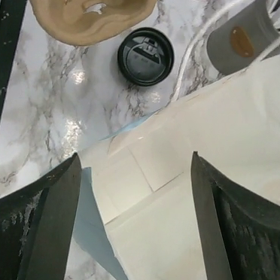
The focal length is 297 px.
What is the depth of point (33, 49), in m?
0.446
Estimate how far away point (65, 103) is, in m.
0.450
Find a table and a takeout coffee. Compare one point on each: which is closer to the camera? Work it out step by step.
Table: at (48, 116), depth ≈ 43.6 cm
Takeout coffee: at (145, 58), depth ≈ 49.1 cm
Compare the depths: 43.6 < 49.1
Closer to the camera: table
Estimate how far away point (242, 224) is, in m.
0.071
